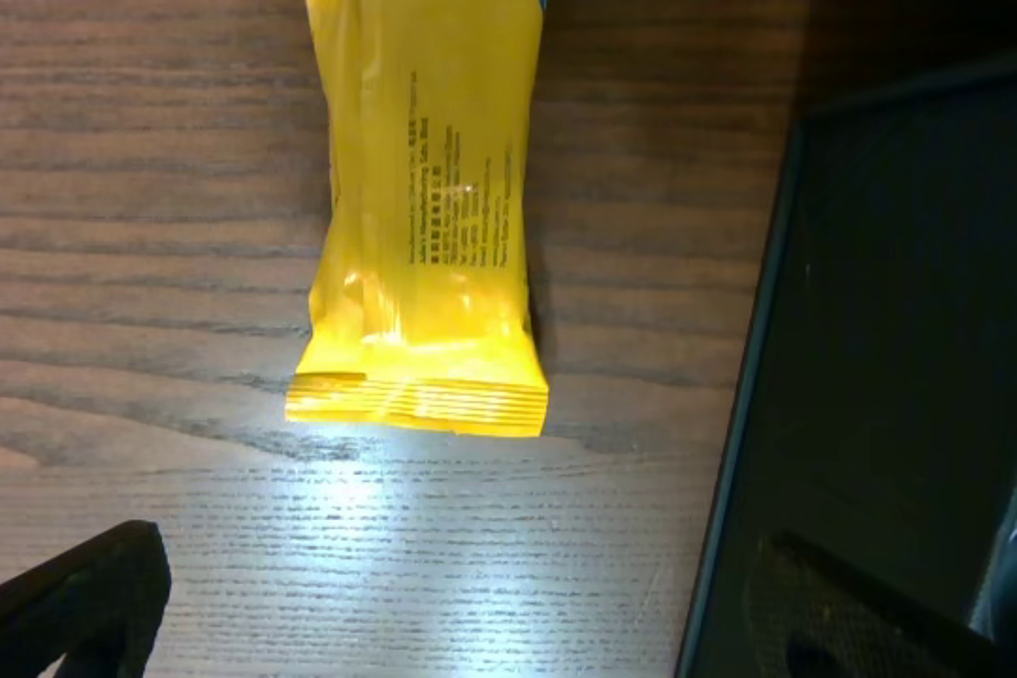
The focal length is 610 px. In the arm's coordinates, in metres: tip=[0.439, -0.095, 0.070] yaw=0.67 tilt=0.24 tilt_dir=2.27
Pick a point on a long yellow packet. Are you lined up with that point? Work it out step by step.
Long yellow packet: pixel (420, 351)
Spot straight below the gripper: (451, 423)
Offset right in the picture ≈ -0.007 m
Offset up in the picture ≈ 0.020 m
Picture right, in the arm's axes = (cos(yaw), sin(yaw)) = (cos(0.67), sin(0.67)) = (0.784, 0.621)
Picture up, in the arm's axes = (-sin(yaw), cos(yaw)) = (-0.621, 0.784)
Move = offset right * picture right + offset up * picture up = -0.007 * (0.784, 0.621) + 0.020 * (-0.621, 0.784) = (-0.018, 0.011) m
New position = tip + move = (0.439, -0.095) + (-0.018, 0.011) = (0.421, -0.084) m
Length of the move = sqrt((-0.018)^2 + 0.011^2) = 0.021 m
Lined up (within 0.02 m)? 0.021 >= 0.02, so no
